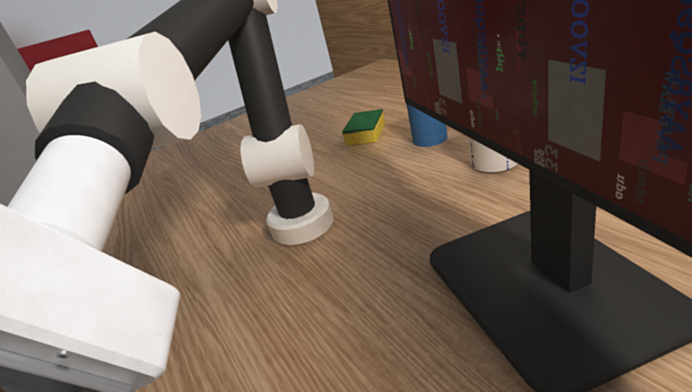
Operator: checking depth order, the surface at 166,306 or the sponge at 364,127 nearer the camera?
a) the sponge at 364,127
b) the surface at 166,306
Robot: b)
Operator: Estimate how far from the lens the surface at 128,385 is.
a) 35 centimetres
b) 19 centimetres
Robot: b)
Operator: Say the depth of the surface at 291,362.
a) 21 centimetres
b) 42 centimetres
Robot: b)
Operator: nearer the camera? the surface at 615,378 or the surface at 149,54
a) the surface at 615,378
b) the surface at 149,54
Robot: b)
Operator: I need to know: is the surface at 584,257 over 28 centimetres from the camera?
a) Yes
b) No
Robot: a)
Operator: Is the surface at 605,306 more distant from the camera than 19 centimetres?
a) No
b) Yes
Robot: b)
Operator: Determine the distance from the surface at 605,306 to the sponge at 364,127.
a) 29 centimetres
b) 57 centimetres
c) 15 centimetres
d) 8 centimetres
Robot: b)
